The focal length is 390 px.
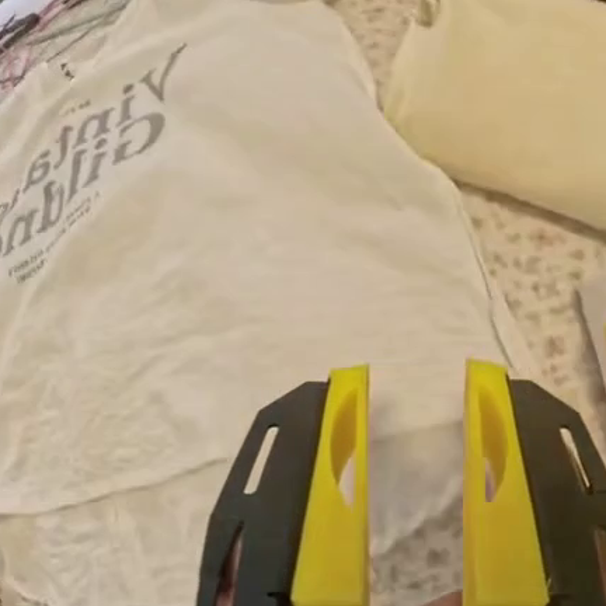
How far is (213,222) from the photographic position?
328 mm

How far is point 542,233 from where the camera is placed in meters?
0.245

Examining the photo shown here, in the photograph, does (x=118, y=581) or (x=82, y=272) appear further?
(x=82, y=272)

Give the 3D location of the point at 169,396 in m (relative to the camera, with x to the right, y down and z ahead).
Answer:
(-0.107, 0.068, 0.300)

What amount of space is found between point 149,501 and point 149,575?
2.70 inches

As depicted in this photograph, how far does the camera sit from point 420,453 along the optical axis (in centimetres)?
22.5

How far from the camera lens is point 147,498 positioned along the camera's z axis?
0.290 meters

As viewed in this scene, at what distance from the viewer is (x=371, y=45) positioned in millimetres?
350

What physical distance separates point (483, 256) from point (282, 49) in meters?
0.306

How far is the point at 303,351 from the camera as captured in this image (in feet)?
0.891

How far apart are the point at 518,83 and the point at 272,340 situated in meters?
0.245

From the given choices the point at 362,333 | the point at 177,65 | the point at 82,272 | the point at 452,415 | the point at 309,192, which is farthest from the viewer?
the point at 177,65

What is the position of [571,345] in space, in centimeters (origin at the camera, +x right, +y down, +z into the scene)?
(17.5, 2.3, 21.6)

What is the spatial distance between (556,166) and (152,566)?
43.1 cm

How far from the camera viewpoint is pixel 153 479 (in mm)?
290

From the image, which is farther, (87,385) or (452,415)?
(87,385)

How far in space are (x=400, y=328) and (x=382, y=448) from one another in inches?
3.14

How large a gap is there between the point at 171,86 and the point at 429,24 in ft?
0.910

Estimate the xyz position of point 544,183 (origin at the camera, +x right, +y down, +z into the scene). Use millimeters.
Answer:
(153, -87, 222)

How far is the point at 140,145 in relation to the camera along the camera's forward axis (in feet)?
1.280

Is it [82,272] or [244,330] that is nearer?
[244,330]

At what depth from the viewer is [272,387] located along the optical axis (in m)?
0.272

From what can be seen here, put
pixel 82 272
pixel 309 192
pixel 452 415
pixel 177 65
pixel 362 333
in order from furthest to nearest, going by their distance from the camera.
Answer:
pixel 177 65, pixel 82 272, pixel 309 192, pixel 362 333, pixel 452 415
